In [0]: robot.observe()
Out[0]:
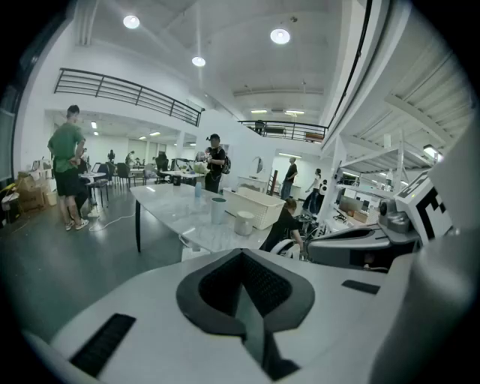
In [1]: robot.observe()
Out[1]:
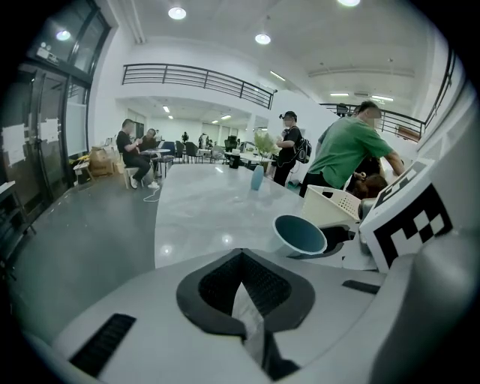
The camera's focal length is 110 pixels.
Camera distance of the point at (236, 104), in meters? The point at (236, 104) sits 3.64 meters from the camera.
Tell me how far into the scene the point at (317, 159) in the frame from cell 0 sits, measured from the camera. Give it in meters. The camera is separated from the point at (317, 159) in the frame from cell 0 by 4.59 meters.
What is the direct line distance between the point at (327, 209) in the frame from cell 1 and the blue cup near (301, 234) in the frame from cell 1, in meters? The point at (327, 209) in the frame from cell 1 and the blue cup near (301, 234) in the frame from cell 1 are 0.11 meters apart.
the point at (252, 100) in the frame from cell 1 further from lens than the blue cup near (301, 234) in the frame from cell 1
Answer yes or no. yes
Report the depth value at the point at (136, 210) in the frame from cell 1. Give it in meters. The camera depth at the point at (136, 210) in the frame from cell 1 is 1.26 meters.
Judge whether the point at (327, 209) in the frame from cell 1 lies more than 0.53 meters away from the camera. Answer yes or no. no
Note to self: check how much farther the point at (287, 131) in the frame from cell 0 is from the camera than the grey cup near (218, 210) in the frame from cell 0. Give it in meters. The camera's distance to the point at (287, 131) in the frame from cell 0 is greater than its distance to the grey cup near (218, 210) in the frame from cell 0 by 3.91 meters.
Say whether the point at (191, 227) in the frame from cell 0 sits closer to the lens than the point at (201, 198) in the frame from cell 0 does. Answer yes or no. yes
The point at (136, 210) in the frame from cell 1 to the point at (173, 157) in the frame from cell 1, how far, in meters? Measured in 3D, the distance from the point at (136, 210) in the frame from cell 1 to the point at (173, 157) in the frame from cell 1 is 1.51 meters.
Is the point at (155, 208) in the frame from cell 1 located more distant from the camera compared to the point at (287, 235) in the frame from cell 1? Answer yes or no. yes
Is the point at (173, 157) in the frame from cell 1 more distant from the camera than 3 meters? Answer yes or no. no
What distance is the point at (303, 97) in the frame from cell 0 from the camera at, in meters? From where the picture was taken, the point at (303, 97) in the frame from cell 0 is about 3.90 meters away.
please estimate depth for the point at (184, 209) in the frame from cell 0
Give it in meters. Relative to the camera, the point at (184, 209) in the frame from cell 0 sits at a depth of 0.65 meters.
